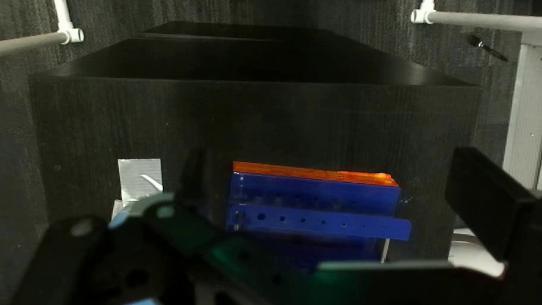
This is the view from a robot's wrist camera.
The point at <42, 6> and the point at <347, 3>: distance? Use meters.

~0.90 metres

What's the depth to the point at <42, 6>? Use meters.

~1.26 metres

Would the black cabinet near <249, 117> be more than 0.2 metres from the camera in this shot? Yes or no?

Yes

Is it more than 2 metres from the camera to the point at <406, 38>? Yes or no?

No

Work out how far the black cabinet near <249, 117> is from the point at <26, 126>. Use meters.

~1.18 metres

